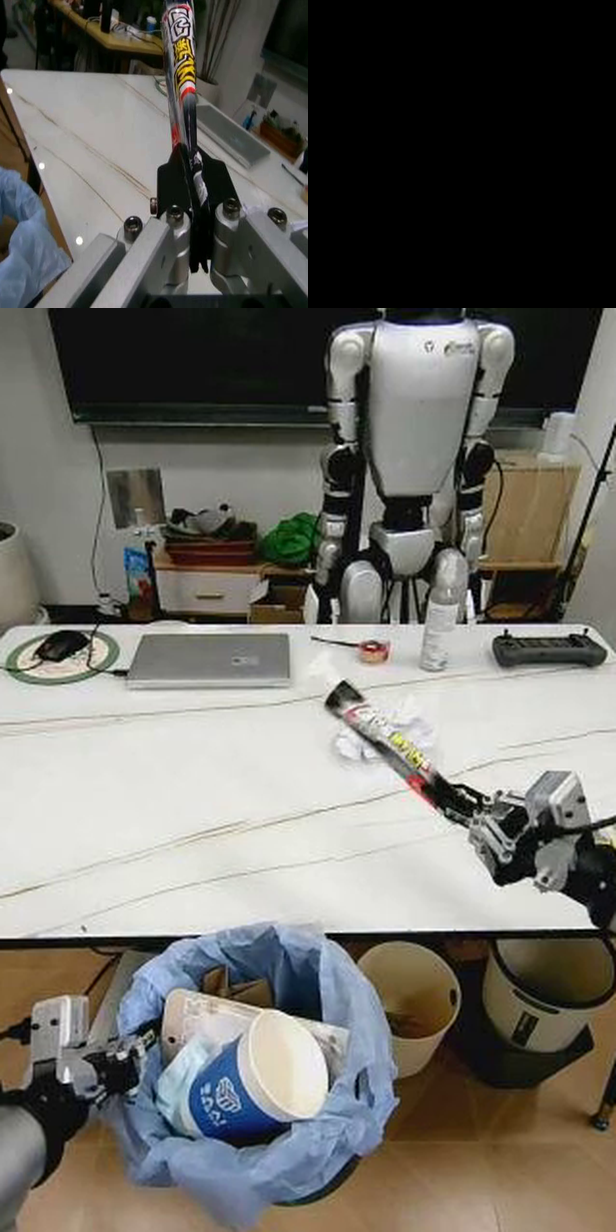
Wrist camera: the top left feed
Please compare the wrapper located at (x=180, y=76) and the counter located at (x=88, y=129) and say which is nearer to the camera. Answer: The wrapper, I think.
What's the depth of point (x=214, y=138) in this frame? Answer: That's 71.1 cm.
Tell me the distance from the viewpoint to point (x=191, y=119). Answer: Maybe 12.9 cm.
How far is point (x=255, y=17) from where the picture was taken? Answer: It's 227.2 cm away.
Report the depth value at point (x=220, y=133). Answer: 73.1 cm.
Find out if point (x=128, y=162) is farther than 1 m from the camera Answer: Nope.
